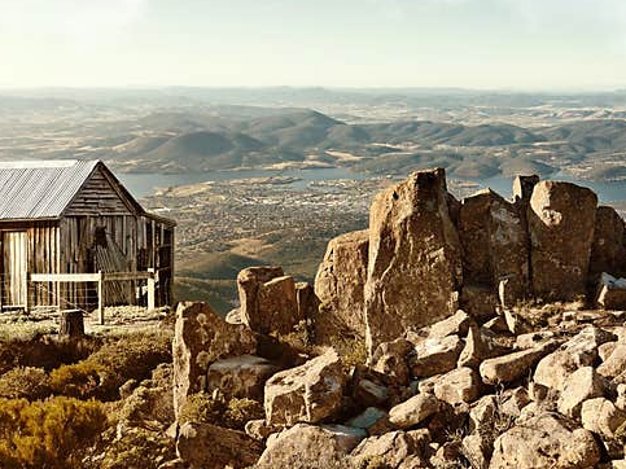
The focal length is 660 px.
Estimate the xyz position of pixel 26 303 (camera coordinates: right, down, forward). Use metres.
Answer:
(-8.93, 2.22, 21.44)

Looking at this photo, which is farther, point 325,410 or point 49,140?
point 49,140

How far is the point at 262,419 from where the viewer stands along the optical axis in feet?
30.7

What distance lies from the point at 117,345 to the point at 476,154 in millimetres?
27645

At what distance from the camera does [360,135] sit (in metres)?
53.4

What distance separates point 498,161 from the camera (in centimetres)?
3462

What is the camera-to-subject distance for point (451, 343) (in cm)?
996

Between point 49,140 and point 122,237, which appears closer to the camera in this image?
point 122,237

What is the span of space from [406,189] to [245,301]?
13.6ft

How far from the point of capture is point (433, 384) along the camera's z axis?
9011 mm

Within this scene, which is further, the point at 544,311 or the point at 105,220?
the point at 105,220

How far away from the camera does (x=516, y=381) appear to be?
27.9 feet

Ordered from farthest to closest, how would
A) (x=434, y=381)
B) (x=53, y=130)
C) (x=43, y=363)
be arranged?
(x=53, y=130)
(x=43, y=363)
(x=434, y=381)

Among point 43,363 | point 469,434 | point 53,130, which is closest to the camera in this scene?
point 469,434

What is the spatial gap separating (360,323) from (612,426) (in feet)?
24.5

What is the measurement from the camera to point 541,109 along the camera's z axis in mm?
43992

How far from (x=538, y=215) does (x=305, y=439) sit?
24.0 ft

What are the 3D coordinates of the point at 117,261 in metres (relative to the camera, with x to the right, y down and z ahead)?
(-6.56, 0.94, 22.91)

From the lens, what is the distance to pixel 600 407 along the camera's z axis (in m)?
6.62

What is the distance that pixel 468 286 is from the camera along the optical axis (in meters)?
12.6

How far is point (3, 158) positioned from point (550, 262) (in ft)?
63.6

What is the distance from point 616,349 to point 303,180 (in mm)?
24271

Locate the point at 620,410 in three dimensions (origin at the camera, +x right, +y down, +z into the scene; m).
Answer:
(3.19, 1.82, 6.43)
